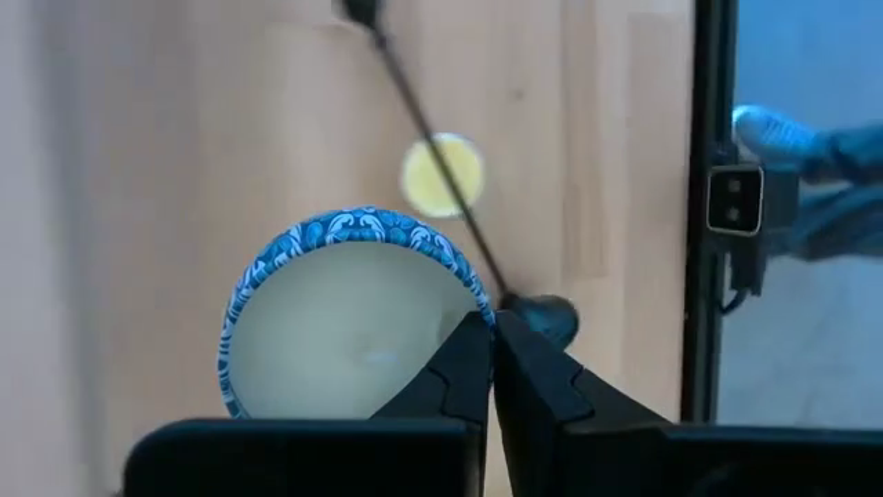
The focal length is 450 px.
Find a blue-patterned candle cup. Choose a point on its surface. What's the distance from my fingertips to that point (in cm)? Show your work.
Where the fingertips would meet: pixel (487, 331), depth ≈ 11.0 cm
Blue-patterned candle cup: pixel (360, 289), depth ≈ 10.0 cm
Ahead = object depth - fingertip depth = 10.0 - 11.0 = -1.0 cm
Right of the fingertips ≈ -2.9 cm
Down from the fingertips ≈ -1.1 cm
Distance = √(ahead² + right² + down²) = √((-1.0)² + (-2.9)² + (-1.1)²) = 3.3 cm
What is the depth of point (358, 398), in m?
0.11
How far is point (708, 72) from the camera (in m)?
0.31
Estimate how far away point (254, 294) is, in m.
0.10
